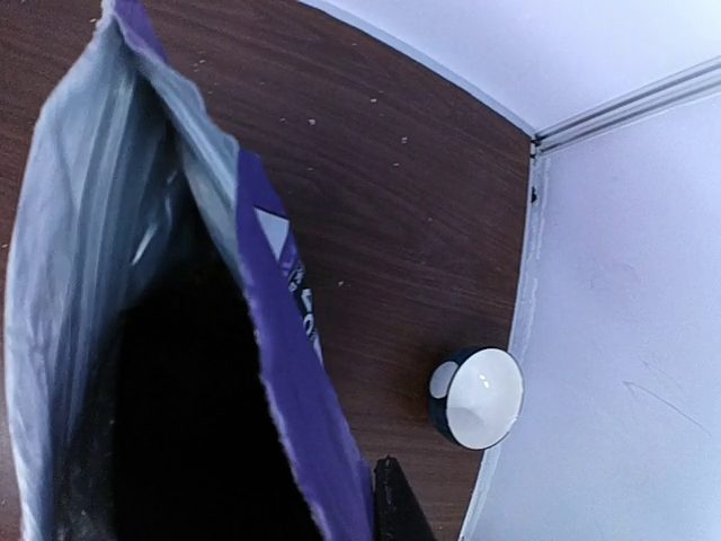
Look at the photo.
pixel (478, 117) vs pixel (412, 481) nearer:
pixel (412, 481)
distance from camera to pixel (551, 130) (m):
0.553
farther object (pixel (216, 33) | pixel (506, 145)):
pixel (506, 145)
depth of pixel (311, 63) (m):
0.388
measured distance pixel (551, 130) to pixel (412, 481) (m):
0.560
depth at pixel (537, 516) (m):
0.388
